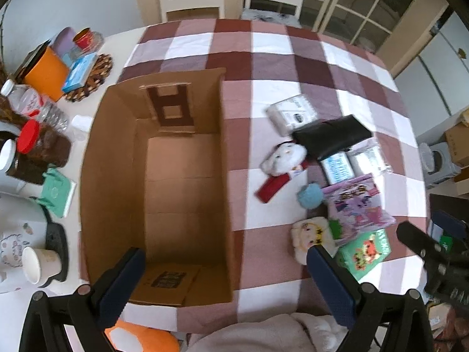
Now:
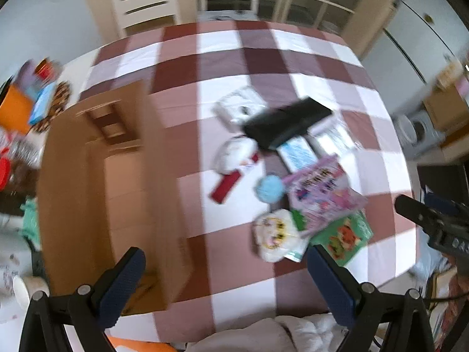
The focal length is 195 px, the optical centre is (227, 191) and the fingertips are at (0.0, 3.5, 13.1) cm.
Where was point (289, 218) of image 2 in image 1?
[326, 226]
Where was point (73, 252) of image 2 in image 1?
[110, 232]
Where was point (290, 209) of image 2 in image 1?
[328, 217]
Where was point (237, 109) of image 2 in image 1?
[292, 115]
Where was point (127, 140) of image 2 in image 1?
[181, 124]
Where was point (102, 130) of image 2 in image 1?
[160, 110]
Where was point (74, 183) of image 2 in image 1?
[120, 159]
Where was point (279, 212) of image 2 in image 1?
[318, 219]
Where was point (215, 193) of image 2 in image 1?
[261, 192]
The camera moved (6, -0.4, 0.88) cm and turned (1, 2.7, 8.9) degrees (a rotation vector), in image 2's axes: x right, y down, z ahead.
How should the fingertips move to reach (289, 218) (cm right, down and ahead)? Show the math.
In image 1: (326, 226)
Lens distortion: too large to triangulate
Depth ≈ 27.1 cm
Right of the camera ≈ 9.0 cm
Down from the camera ≈ 3.8 cm
Offset = (right, down, depth) − fingertips = (9.0, 3.8, 27.1) − (0.0, 3.5, 13.1) = (9.0, 0.3, 14.0) cm
Between the fingers? no
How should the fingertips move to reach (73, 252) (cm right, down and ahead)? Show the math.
In image 1: (110, 232)
Lens distortion: too large to triangulate
Depth ≈ 19.1 cm
Right of the camera ≈ -20.5 cm
Down from the camera ≈ 8.0 cm
Offset = (right, down, depth) − fingertips = (-20.5, 8.0, 19.1) − (0.0, 3.5, 13.1) = (-20.5, 4.5, 6.0) cm
Between the fingers? no
